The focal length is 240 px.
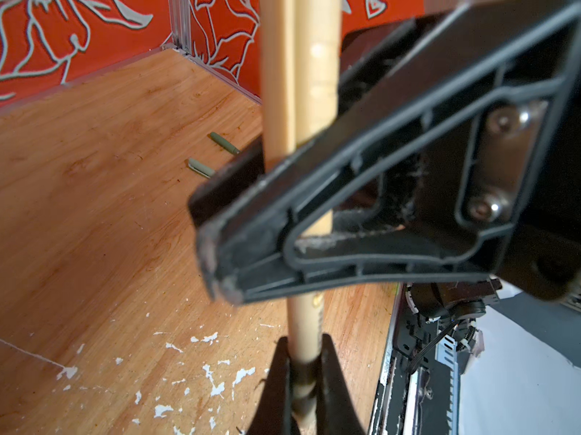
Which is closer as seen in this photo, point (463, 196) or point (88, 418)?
point (463, 196)

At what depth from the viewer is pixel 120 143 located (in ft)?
1.450

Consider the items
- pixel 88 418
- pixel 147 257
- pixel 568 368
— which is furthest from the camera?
pixel 568 368

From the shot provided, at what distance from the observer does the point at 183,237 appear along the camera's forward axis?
38.9 centimetres

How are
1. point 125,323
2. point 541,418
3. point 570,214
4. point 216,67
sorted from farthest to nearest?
point 216,67, point 541,418, point 125,323, point 570,214

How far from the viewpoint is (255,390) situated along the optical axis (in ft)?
1.043

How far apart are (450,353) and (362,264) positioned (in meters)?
0.479

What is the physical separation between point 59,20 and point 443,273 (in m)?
0.673

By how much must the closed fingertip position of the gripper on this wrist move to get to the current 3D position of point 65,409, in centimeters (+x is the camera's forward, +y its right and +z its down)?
(17.4, -23.4, 13.7)

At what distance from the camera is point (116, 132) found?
450 mm

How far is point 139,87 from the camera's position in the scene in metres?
0.519

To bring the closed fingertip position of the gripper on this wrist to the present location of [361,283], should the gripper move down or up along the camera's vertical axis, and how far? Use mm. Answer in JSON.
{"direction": "up", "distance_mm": 32}

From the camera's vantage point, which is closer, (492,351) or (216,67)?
(492,351)

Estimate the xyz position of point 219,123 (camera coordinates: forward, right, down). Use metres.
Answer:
(0.532, -0.152, -0.193)

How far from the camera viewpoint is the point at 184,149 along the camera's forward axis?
0.473 metres

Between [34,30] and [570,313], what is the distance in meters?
1.183

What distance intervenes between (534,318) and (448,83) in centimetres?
70.7

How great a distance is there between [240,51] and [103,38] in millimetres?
287

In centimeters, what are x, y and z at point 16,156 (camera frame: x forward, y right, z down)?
(38.3, -40.9, -8.6)

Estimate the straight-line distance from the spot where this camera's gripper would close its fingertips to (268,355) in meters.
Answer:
0.278

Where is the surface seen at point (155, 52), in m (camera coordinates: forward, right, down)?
(0.604, -0.330, -0.382)

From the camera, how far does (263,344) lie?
0.346m

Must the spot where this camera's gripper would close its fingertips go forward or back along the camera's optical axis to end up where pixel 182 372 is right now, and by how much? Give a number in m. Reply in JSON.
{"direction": "forward", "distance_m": 0.212}

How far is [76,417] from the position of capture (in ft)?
0.881

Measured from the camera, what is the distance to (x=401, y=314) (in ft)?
1.374

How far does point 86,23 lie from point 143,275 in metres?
0.479

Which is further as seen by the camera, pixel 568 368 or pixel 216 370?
pixel 568 368
